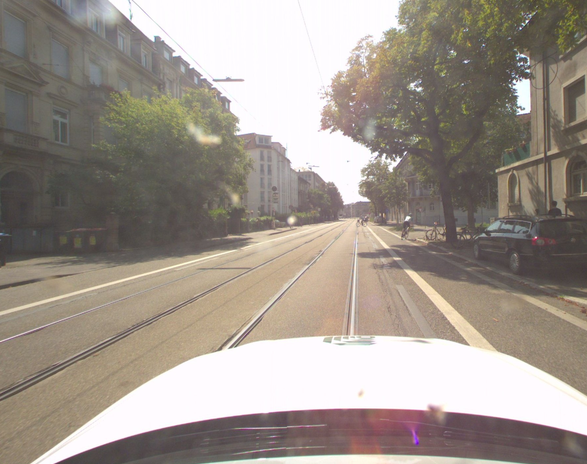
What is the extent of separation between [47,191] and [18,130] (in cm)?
398

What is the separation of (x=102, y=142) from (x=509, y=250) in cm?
2370

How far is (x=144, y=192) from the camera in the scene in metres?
18.2

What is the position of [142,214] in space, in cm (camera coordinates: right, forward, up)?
(-884, 2100, 113)

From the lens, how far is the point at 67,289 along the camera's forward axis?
26.5 feet

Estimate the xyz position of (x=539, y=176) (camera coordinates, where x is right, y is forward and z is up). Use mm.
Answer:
(11962, 13725, 2652)

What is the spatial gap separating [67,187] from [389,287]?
60.0 feet

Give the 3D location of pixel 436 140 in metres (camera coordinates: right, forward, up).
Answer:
(7.18, 14.82, 4.51)

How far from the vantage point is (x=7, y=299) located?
300 inches

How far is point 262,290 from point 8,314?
4060 mm

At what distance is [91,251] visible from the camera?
15.6 metres

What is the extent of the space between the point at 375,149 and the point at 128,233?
14699mm

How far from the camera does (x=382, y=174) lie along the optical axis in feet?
175

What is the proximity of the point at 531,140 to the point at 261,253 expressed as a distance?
47.2 feet

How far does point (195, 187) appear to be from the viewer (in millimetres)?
21020

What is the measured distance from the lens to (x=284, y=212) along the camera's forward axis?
244ft

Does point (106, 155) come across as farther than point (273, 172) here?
No

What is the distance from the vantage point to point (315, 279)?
7721 mm

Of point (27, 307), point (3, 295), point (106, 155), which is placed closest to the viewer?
point (27, 307)

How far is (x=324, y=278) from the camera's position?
26.1 feet

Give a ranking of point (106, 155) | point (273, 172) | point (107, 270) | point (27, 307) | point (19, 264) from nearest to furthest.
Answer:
point (27, 307), point (107, 270), point (19, 264), point (106, 155), point (273, 172)

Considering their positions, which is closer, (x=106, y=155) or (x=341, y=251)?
(x=341, y=251)

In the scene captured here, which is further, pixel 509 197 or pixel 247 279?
pixel 509 197
